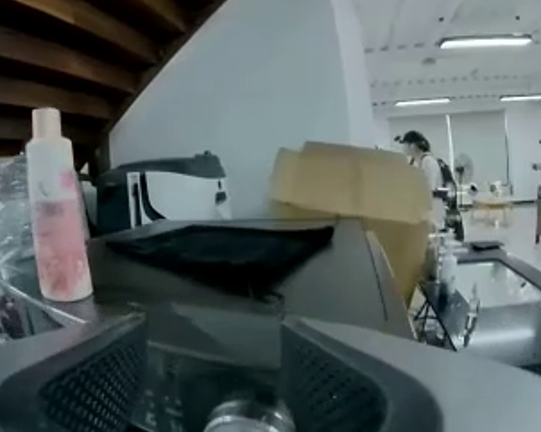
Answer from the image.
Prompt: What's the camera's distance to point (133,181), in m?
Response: ~1.17 m.

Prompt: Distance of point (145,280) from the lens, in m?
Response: ~0.26 m.

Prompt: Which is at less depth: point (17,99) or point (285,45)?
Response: Point (17,99).

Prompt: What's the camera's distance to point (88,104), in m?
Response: ~1.41 m.

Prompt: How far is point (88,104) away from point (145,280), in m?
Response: ~1.74 m.

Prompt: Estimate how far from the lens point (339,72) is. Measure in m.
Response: ~1.42 m.

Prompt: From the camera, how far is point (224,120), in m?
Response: ~1.57 m.

